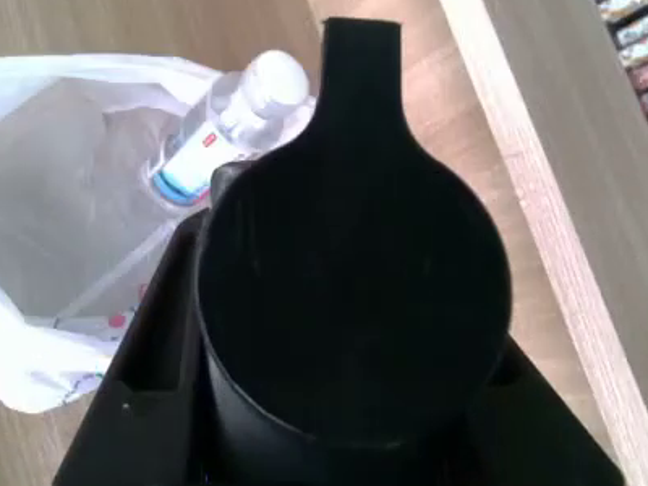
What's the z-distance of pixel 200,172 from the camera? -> Roughly 0.355 metres
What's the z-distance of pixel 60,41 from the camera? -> Roughly 0.365 metres
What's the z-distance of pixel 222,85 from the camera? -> Roughly 0.319 metres
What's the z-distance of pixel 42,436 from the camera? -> Roughly 0.360 metres
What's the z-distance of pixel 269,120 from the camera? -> Roughly 0.328 metres
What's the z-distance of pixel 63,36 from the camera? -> Roughly 0.367 metres
